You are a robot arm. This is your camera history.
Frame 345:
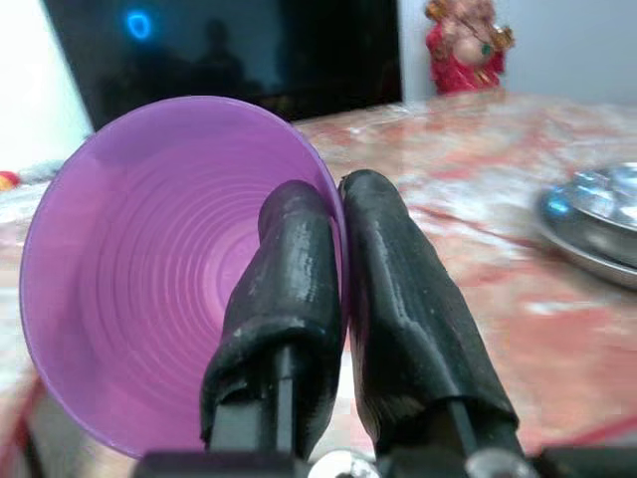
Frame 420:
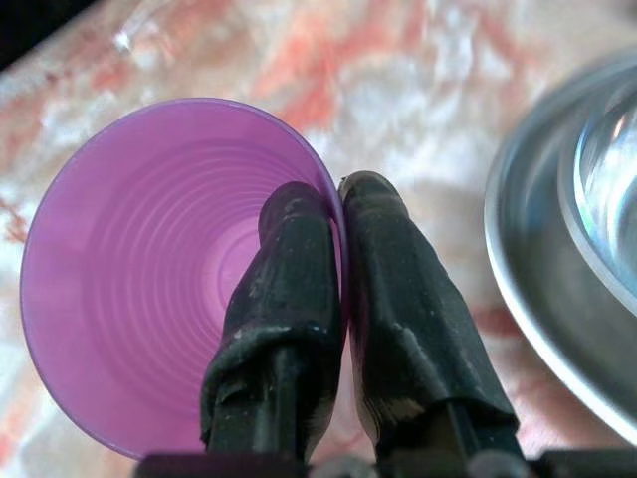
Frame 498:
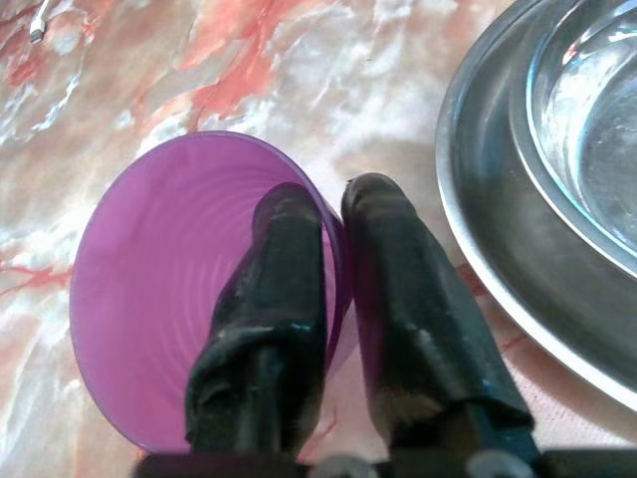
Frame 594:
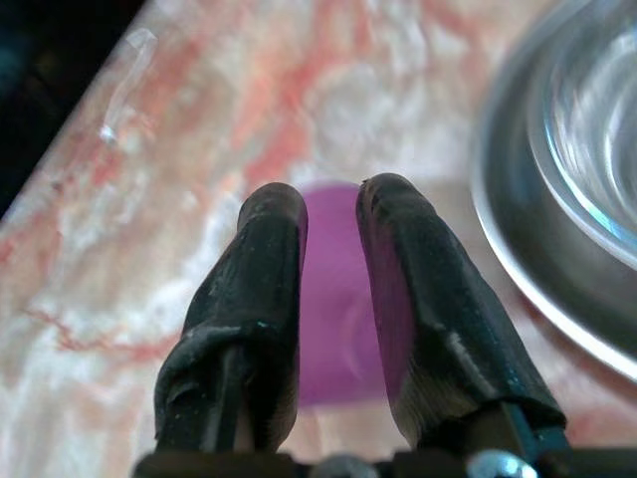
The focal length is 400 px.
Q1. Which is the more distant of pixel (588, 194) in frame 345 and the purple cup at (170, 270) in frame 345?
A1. Pixel (588, 194) in frame 345 lies farther out.

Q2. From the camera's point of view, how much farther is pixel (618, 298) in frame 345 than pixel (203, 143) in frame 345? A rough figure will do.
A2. Looks like 18cm.

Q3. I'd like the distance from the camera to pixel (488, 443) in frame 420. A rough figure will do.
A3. Around 6cm.

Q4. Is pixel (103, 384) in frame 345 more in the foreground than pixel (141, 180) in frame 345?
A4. yes

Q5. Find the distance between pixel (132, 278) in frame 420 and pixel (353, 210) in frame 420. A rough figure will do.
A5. Around 9cm, point to point.

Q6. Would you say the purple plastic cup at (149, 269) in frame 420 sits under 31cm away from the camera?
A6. yes

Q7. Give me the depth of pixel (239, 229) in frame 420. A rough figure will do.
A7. Roughly 15cm from the viewpoint.

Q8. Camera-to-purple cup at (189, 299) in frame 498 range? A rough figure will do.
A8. Its depth is about 14cm.

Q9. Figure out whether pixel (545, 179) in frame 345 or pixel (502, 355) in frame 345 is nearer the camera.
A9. That would be pixel (502, 355) in frame 345.

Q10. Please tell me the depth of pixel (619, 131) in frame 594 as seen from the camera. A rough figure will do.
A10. Its depth is about 17cm.

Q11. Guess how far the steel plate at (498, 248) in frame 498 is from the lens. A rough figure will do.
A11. Around 14cm.

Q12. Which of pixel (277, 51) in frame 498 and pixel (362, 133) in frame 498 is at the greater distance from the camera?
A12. I'd go with pixel (277, 51) in frame 498.

